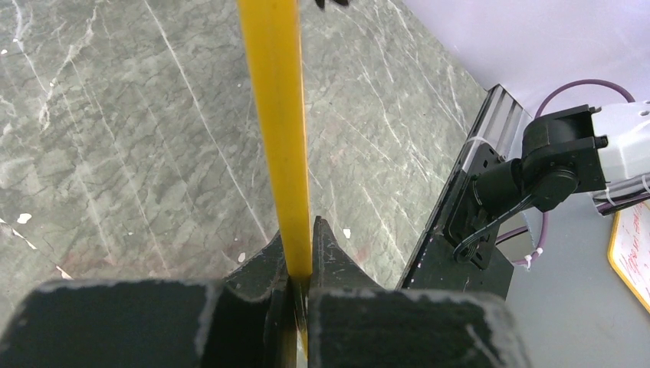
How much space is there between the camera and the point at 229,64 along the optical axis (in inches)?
13.20

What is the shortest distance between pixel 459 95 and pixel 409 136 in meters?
0.172

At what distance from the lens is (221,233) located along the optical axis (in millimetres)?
266

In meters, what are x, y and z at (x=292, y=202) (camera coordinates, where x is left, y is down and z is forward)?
(0.006, 0.003, 0.065)

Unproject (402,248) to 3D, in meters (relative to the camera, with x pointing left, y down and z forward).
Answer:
(-0.083, 0.067, 0.352)

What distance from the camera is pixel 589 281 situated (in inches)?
20.01

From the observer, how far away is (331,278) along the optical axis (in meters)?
0.080

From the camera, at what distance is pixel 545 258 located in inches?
18.65

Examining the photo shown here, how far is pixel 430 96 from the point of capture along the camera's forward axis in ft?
1.619

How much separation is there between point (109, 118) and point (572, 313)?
1.953ft

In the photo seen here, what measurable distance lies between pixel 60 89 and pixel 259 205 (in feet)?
0.575

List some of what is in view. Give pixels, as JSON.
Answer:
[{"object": "purple cable", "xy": [567, 86]}]

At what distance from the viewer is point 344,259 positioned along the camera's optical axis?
0.313 ft

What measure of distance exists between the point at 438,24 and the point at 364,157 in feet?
1.170

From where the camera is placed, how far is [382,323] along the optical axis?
0.032m

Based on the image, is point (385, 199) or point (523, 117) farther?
point (523, 117)

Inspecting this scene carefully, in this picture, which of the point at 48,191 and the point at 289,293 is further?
the point at 48,191

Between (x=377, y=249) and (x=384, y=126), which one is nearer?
(x=377, y=249)
